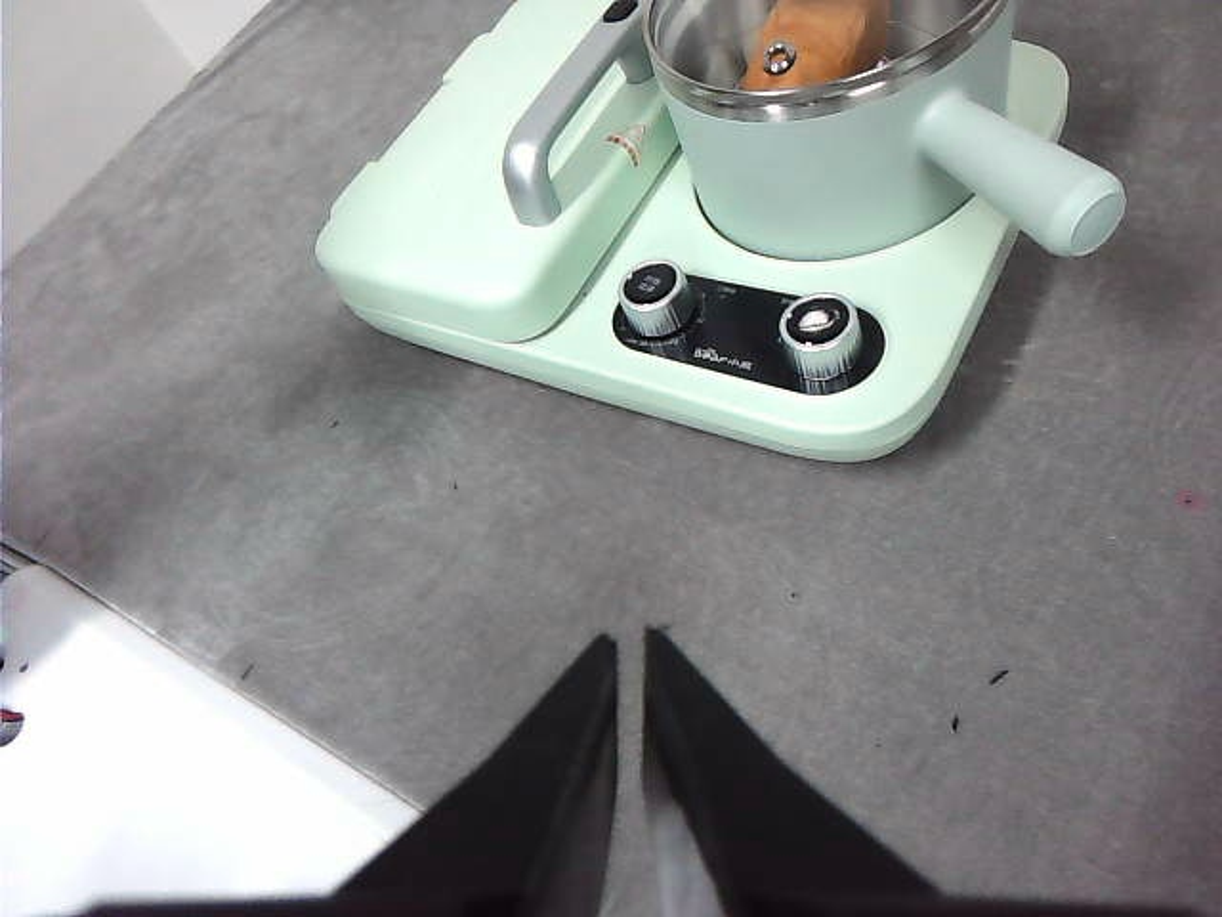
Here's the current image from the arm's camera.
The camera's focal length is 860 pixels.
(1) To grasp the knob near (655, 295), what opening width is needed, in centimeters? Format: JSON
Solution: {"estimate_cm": 3}
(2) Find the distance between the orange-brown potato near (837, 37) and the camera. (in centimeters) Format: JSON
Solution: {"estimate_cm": 37}
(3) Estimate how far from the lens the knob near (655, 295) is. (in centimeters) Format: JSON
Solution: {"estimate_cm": 41}
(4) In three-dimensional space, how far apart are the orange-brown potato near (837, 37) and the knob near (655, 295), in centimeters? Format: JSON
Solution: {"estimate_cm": 13}
